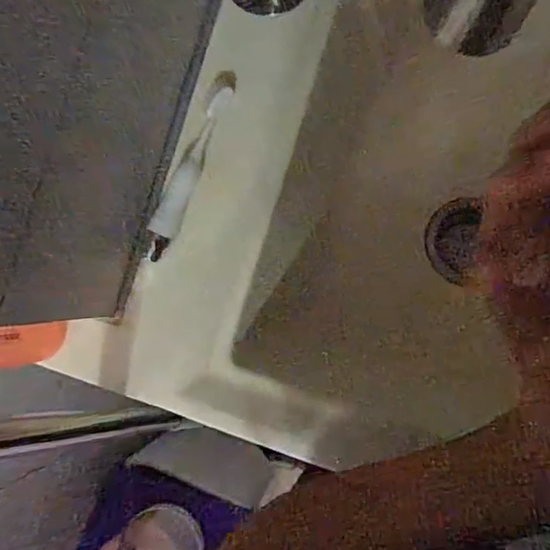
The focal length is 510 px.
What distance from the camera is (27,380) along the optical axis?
0.63 metres

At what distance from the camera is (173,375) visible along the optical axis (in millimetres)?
460

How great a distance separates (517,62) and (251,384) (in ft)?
1.36

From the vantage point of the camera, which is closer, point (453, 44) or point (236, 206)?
point (453, 44)

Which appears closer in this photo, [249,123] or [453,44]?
[453,44]

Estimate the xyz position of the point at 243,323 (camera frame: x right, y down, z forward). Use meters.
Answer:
(-0.028, 0.044, 0.468)

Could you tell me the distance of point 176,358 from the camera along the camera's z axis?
1.514 ft

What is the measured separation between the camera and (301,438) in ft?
1.47

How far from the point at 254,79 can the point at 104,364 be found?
28.9cm

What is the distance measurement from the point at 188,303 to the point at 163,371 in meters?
0.06

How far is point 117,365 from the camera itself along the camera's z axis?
46.6cm

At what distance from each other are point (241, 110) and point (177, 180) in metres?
0.09

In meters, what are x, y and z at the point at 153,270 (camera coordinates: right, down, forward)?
(-0.107, -0.004, 0.459)

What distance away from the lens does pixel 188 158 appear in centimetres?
45.1

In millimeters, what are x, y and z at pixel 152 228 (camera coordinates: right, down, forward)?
(-105, -40, 447)

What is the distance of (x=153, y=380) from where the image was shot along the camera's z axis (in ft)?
1.50

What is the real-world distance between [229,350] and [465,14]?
331 mm

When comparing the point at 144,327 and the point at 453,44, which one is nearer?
the point at 453,44

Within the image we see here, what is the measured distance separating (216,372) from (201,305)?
0.06 meters

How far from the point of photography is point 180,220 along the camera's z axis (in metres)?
0.46

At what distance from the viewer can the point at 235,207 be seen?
0.46 metres
